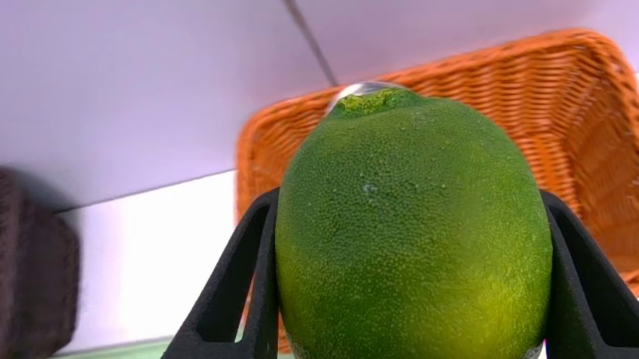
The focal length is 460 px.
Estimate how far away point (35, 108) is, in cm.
35.1
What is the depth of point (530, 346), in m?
0.09
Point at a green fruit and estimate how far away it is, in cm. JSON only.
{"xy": [414, 250], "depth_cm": 8.3}
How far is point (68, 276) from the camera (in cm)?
46.2
